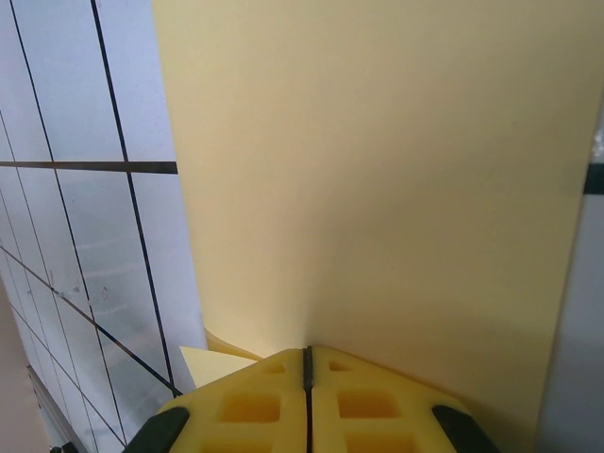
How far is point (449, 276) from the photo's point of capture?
0.063 metres

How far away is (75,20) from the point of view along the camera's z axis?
0.458 ft

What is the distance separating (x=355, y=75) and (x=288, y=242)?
1.57 inches

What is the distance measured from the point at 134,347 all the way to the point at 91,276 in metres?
0.053

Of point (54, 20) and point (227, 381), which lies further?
point (54, 20)

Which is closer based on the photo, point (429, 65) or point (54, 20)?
point (429, 65)

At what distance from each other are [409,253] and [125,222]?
129 mm

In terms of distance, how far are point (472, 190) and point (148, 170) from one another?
109 millimetres

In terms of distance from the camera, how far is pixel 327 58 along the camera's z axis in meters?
0.069

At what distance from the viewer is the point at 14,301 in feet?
1.625

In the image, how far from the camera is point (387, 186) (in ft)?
0.220

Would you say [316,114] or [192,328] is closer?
[316,114]

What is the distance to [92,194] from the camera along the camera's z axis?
17.6 cm

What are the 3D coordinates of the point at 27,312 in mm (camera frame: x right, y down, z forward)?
(-325, 98, 438)

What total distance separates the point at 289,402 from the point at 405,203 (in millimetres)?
40

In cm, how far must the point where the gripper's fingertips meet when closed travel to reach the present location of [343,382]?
2.3

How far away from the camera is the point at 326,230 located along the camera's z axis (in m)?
0.080

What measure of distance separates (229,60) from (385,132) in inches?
1.74

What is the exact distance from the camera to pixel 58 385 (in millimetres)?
418

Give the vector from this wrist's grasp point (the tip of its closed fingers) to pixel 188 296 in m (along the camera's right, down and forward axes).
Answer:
(-0.043, -0.011, 0.041)

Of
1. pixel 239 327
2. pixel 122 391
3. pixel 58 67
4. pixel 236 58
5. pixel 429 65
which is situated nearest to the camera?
pixel 429 65

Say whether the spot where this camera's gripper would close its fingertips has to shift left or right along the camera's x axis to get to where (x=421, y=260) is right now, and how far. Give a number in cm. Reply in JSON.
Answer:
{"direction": "right", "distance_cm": 1.9}

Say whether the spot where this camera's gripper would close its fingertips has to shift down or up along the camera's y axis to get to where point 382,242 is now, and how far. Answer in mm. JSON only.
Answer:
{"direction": "up", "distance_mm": 32}

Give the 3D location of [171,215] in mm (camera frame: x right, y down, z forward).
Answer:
(-44, -5, 126)

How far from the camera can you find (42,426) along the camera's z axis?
0.627 metres

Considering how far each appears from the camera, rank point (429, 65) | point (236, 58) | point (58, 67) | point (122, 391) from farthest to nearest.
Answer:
point (122, 391), point (58, 67), point (236, 58), point (429, 65)

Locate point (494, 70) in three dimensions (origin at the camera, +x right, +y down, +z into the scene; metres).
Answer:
(0.027, -0.022, 0.051)
